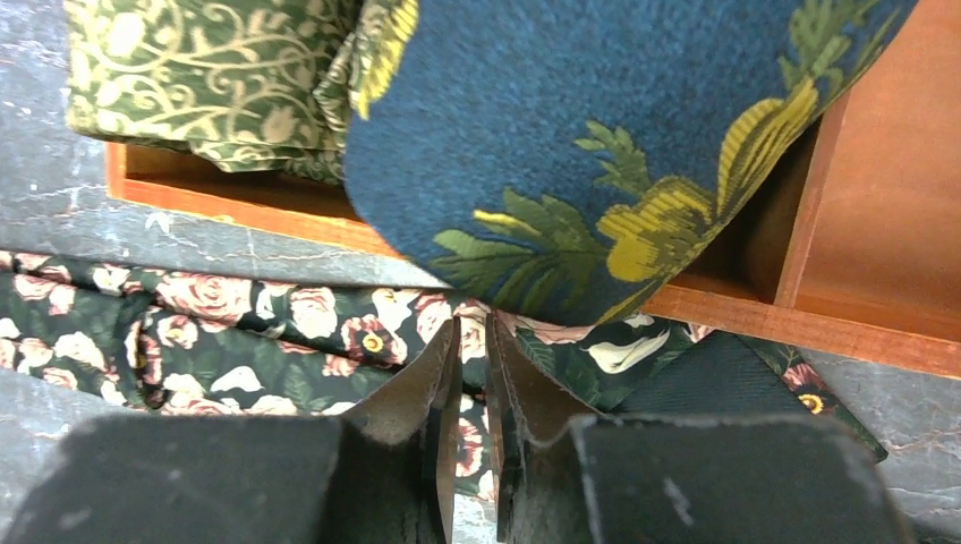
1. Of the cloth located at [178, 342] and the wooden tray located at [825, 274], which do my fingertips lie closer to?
the wooden tray
